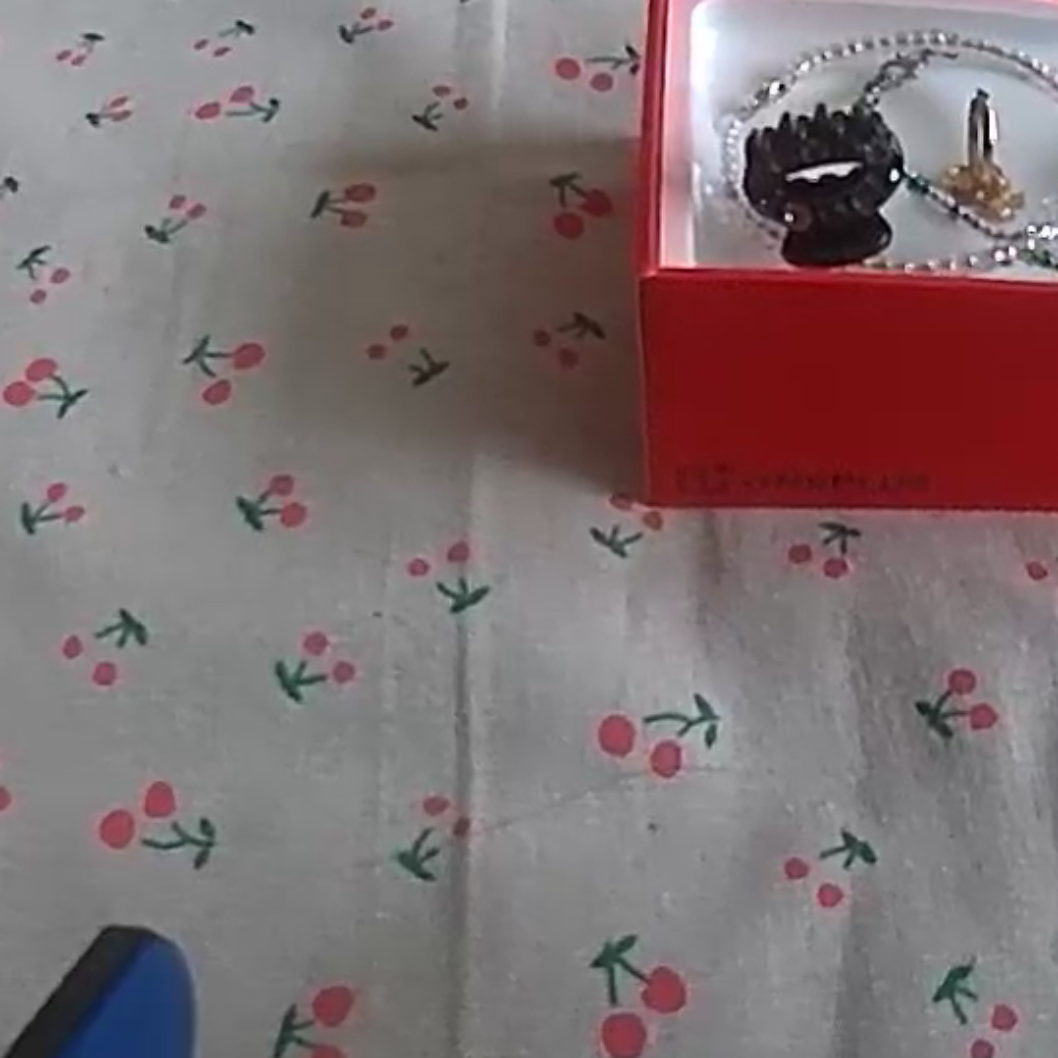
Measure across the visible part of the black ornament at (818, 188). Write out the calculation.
True size ≈ 2.3 cm
Edge pixels: (742, 188), (898, 188)
Apparent size = 898 - 742 = 156 px
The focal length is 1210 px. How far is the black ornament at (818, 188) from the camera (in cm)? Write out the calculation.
Distance from the camera = focal length · true size / apparent size = 1210 · 2.3 / 156 = 17.8 cm
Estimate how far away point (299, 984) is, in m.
0.16
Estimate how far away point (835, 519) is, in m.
0.20
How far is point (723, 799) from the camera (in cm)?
17.9
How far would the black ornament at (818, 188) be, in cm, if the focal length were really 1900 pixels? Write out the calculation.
Distance from the camera = focal length · true size / apparent size = 1900 · 2.3 / 156 = 28.0 cm
